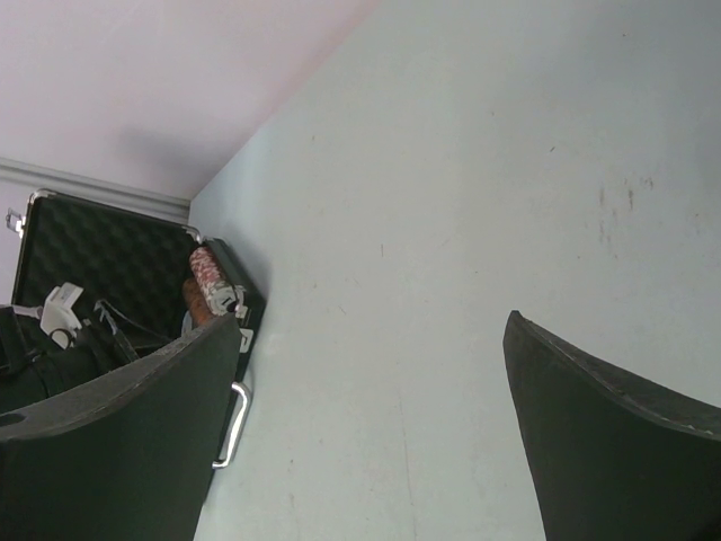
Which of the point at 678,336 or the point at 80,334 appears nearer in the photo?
the point at 678,336

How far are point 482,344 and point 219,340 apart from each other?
178 mm

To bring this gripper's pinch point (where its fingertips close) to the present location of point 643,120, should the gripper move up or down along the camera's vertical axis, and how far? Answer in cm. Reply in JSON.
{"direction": "up", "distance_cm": 8.4}

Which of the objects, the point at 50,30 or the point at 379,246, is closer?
the point at 379,246

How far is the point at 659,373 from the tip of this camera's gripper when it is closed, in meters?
0.127

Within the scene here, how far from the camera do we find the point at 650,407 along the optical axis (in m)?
0.078

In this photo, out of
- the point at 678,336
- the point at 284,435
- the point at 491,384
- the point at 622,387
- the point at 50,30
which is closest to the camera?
the point at 622,387

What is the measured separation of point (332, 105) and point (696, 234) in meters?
0.371

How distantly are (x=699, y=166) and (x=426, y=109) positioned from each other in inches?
7.84

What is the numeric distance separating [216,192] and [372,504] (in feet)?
1.972

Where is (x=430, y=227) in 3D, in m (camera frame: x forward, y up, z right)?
(0.326, 0.029, 0.047)

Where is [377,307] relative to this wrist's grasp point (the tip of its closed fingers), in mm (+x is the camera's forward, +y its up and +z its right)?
(214, -10, 10)

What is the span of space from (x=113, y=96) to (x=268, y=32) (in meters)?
0.258

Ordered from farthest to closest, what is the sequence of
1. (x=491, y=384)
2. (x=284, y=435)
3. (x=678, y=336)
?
(x=284, y=435) → (x=491, y=384) → (x=678, y=336)

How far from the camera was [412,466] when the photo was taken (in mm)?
304

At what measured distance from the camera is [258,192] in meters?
0.624

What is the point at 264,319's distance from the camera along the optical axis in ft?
1.776

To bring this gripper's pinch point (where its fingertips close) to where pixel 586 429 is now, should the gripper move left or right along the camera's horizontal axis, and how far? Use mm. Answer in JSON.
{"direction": "right", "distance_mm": 41}

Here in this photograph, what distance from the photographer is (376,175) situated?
1.290 ft

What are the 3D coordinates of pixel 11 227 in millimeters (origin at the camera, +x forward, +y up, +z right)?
(639, 56, -453)

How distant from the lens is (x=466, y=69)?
32.0cm

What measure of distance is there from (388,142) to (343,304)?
0.449ft

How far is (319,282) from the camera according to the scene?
1.465 ft

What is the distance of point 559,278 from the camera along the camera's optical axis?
0.776 ft

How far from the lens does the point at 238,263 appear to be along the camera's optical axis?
624 mm

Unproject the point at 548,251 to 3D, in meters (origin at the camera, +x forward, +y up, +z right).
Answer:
(0.245, 0.009, 0.096)
